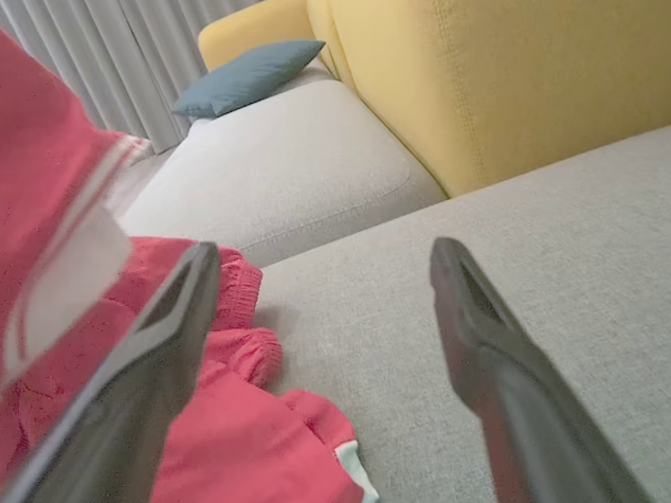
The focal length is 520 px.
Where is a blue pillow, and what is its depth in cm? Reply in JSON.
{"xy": [239, 82], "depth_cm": 171.6}
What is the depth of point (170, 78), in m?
3.66
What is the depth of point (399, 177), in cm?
70.0
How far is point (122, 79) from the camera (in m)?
3.64
